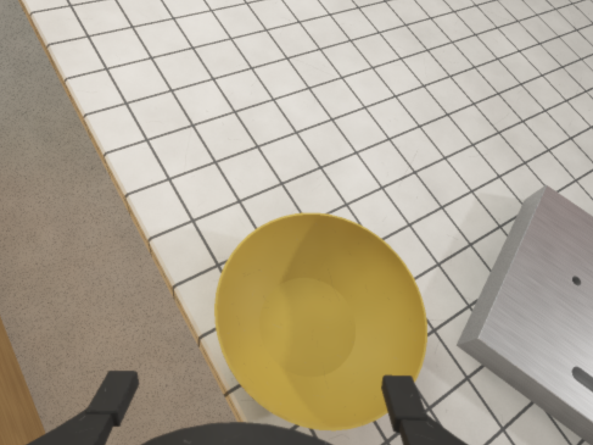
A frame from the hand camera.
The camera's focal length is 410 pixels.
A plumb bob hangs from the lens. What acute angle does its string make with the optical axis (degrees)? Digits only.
31
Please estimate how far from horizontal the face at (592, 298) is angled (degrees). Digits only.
0
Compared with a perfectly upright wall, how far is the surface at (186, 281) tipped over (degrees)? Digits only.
90
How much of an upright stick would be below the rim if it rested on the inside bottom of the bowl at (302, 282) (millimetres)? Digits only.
35
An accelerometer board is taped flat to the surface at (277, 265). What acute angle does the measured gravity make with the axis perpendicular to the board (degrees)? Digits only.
39
